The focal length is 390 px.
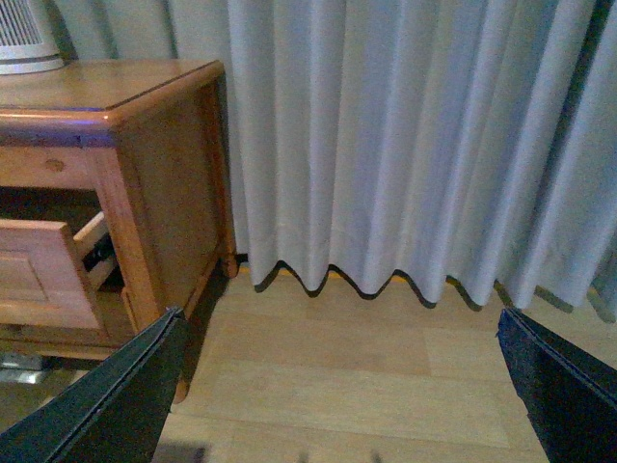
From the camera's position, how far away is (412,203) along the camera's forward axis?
0.832m

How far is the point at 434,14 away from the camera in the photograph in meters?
0.618

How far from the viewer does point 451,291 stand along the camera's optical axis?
0.939 metres

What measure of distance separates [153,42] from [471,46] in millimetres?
568

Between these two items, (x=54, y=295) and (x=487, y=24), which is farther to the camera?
(x=487, y=24)

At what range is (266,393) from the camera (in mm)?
704

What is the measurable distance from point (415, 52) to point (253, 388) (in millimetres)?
661

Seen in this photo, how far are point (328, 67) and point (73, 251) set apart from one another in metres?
0.488

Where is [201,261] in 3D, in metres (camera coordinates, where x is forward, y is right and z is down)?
(0.722, -0.203, 0.048)

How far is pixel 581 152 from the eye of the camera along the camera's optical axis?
26.11 inches

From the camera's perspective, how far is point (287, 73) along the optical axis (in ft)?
2.286

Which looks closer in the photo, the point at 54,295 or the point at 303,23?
the point at 54,295

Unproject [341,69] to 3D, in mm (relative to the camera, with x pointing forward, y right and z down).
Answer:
(675, 58, -293)

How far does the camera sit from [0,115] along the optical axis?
16.37 inches

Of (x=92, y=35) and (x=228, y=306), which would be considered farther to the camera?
(x=228, y=306)

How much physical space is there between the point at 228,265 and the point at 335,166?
39.0 centimetres

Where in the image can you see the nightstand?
(165,164)

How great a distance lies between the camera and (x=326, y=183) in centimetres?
78.3
